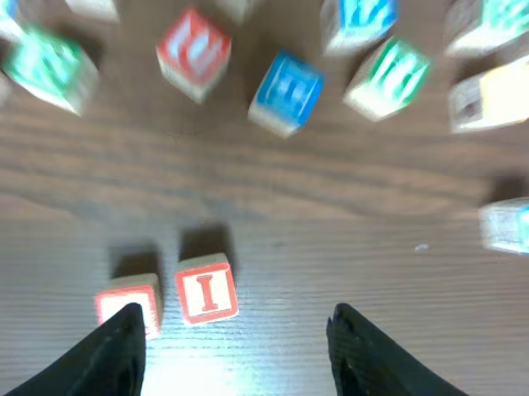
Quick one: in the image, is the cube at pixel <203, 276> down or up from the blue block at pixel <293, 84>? Down
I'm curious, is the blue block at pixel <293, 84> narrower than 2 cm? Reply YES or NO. NO
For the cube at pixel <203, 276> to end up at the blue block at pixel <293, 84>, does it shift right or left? Right
